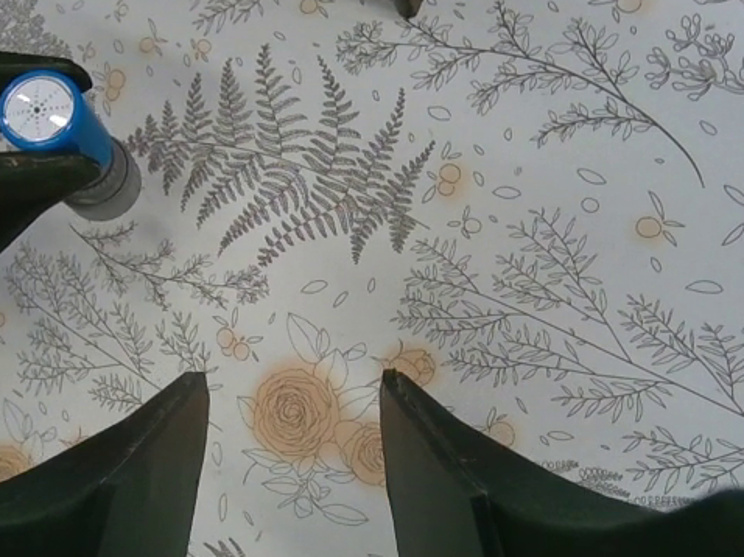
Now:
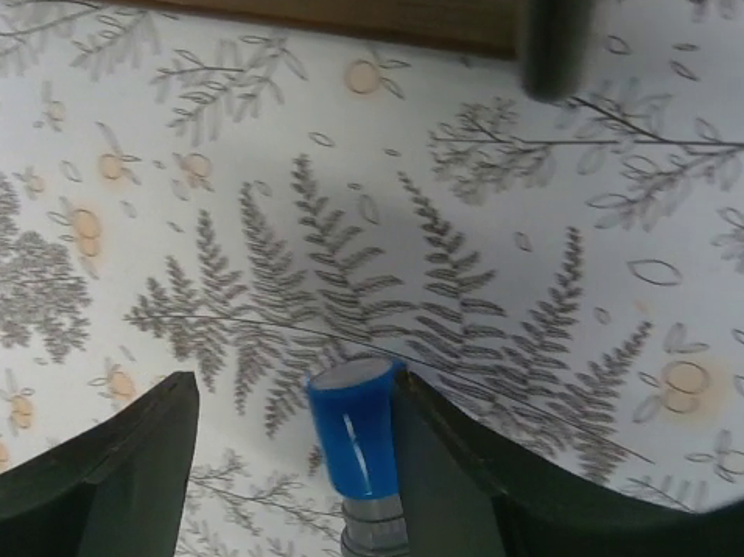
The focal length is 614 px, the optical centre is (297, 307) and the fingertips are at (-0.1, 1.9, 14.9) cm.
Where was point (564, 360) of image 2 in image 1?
[389, 165]
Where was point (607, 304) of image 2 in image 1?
[414, 131]
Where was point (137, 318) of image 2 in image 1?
[130, 143]
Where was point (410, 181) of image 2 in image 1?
[322, 60]
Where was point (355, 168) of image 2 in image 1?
[294, 52]
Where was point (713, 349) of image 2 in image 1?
[464, 156]
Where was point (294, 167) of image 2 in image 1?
[260, 50]
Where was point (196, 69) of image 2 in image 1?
out of view
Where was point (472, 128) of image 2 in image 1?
[359, 34]
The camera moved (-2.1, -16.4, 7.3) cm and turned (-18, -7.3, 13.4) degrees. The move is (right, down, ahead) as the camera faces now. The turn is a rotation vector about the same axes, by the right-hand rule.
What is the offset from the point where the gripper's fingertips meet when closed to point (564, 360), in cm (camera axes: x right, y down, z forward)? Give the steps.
Match in image 1: (389, 165)
Lens distortion: small
Without the rotation = (389, 165) rotated by (18, 7.3, -13.4) degrees = (423, -100)
Parallax in y = -100 - 360 = -460 px
Pixels from centre = -100 - 307 = -407 px
Depth = (focal length × move down - pixels from centre × move ahead) / parallax = (614 × (-16.4) - (-407) × 7.3) / (-460) = (-10069.6 - (-2971.1)) / (-460) = -7098.5 / (-460) = 15.4 cm
Right of the camera = (x - centre x) × depth / focal length = (564 - 297) × 15.4 / 614 = 6.7 cm
Down from the camera = (y - centre y) × depth / focal length = (360 - 307) × 15.4 / 614 = 1.3 cm
Offset = (right, down, depth) - fingertips = (6.7, 1.3, 15.4) - (-0.1, 1.9, 14.9) = (6.8, -0.6, 0.5) cm
Would closing now pinch that exact spot? no
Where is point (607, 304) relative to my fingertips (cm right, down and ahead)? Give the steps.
Match in image 1: (414, 131)
Lens distortion: small
Without the rotation = (414, 131) rotated by (18, 7.3, -13.4) degrees = (446, -155)
Parallax in y = -155 - 304 = -459 px
Pixels from centre = -155 - 307 = -462 px
Depth = (focal length × move down - pixels from centre × move ahead) / parallax = (614 × (-16.4) - (-462) × 7.3) / (-459) = (-10069.6 - (-3372.6)) / (-459) = -6697 / (-459) = 14.6 cm
Right of the camera = (x - centre x) × depth / focal length = (607 - 297) × 14.6 / 614 = 7.4 cm
Down from the camera = (y - centre y) × depth / focal length = (304 - 307) × 14.6 / 614 = -0.1 cm
Offset = (right, down, depth) - fingertips = (7.4, -0.1, 14.6) - (-0.1, 1.9, 14.9) = (7.5, -2.0, -0.3) cm
Would closing now pinch that exact spot? no
